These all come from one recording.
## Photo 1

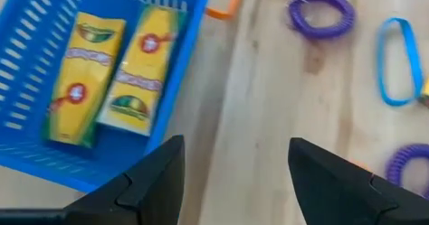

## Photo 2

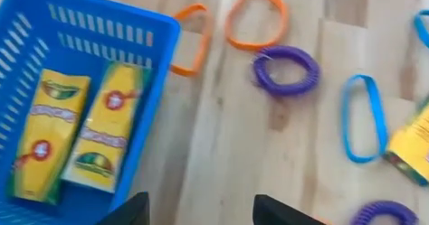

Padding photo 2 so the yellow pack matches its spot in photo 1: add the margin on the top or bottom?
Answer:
bottom
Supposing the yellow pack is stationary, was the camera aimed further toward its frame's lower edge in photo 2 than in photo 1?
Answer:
no
